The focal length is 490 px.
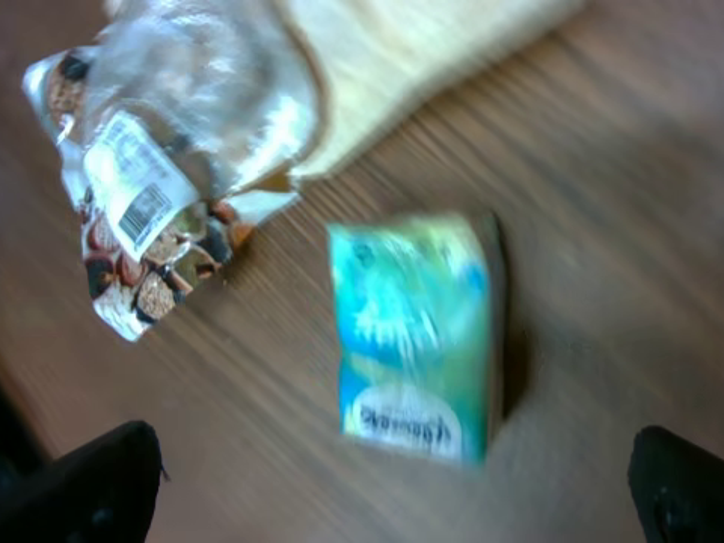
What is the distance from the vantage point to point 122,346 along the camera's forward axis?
275 millimetres

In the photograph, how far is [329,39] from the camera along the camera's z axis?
0.14 metres

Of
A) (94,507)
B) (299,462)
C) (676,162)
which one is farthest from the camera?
(299,462)

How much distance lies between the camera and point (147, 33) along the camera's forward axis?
0.19 meters

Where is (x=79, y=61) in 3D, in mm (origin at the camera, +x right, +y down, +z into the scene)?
(-132, -99, 238)

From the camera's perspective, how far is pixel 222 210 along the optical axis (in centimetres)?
20.0

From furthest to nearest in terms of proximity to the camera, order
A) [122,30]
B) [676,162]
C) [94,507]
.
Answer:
[122,30], [676,162], [94,507]

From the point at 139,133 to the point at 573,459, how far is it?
0.653 feet

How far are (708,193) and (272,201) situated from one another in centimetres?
14.7

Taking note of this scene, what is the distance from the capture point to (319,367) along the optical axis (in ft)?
0.67

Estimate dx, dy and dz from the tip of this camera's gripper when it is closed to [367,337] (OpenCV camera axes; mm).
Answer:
(-5, -15, 54)

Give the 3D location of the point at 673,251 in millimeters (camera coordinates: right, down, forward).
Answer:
(87, -6, 129)

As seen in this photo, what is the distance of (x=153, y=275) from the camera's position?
19.7 centimetres

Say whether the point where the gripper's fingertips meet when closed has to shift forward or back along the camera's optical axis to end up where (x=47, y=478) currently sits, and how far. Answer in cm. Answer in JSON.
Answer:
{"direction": "back", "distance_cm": 2.2}

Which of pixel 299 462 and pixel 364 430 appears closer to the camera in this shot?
pixel 364 430

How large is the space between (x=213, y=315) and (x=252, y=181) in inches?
2.87

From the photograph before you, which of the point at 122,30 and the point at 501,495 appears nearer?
the point at 501,495

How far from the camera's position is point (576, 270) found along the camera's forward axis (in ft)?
0.47

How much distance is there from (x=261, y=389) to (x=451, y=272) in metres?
0.12

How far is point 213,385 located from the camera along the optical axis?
0.786ft

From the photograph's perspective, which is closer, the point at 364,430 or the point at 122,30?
the point at 364,430

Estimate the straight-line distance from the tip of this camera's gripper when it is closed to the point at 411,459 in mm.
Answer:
99

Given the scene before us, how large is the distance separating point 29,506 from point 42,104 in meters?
0.23

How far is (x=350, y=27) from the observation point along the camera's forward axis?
0.445 feet

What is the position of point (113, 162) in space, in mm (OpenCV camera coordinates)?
(-98, -44, 201)

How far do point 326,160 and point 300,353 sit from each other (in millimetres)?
81

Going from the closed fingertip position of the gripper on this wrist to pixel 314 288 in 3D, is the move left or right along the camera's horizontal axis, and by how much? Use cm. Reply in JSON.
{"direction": "left", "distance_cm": 2.6}
